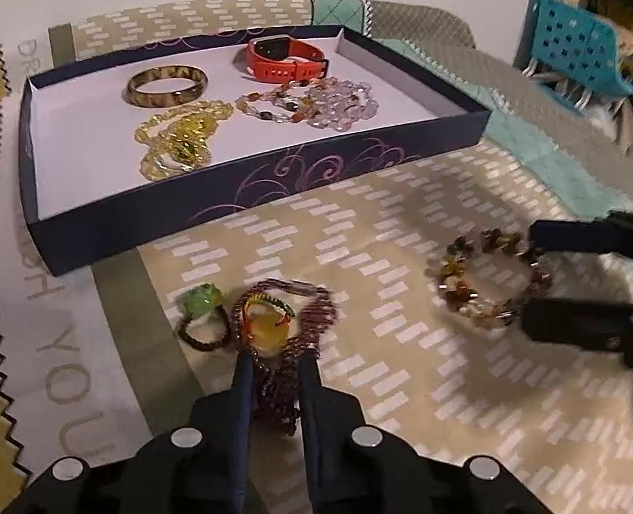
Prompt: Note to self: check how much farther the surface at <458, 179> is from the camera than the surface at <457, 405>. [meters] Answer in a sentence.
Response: The surface at <458, 179> is farther by 0.102 metres.

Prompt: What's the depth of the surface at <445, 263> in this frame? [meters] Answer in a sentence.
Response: It's 0.176 metres away.

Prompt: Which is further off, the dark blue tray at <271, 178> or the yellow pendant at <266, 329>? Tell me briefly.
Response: The dark blue tray, by depth.

